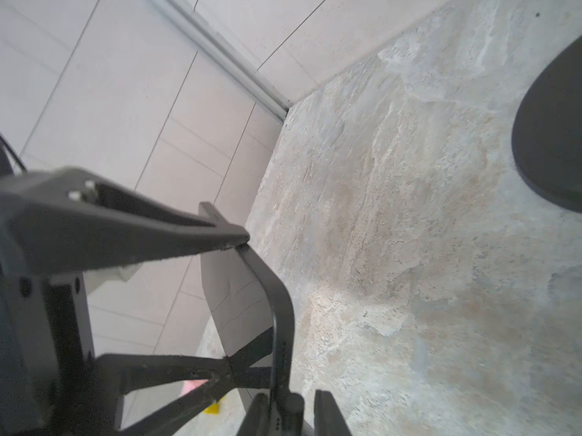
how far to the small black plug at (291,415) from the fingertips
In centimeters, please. 1.3
